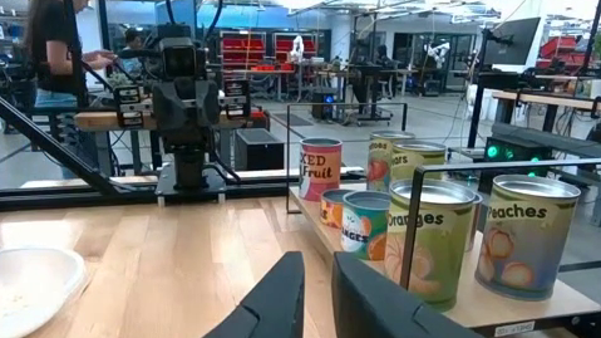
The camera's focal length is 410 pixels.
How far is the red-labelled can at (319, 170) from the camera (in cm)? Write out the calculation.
Real size ≈ 5.7 cm
Opposite edges: (300, 170), (339, 170)
Apparent size = 339 − 300 = 39 px
Distance from the camera = focal length × real size ÷ apparent size = 410 × 5.7 ÷ 39 = 59.9 cm
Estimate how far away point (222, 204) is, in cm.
73.6
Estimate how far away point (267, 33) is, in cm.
424.5
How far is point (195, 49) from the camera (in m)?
0.56
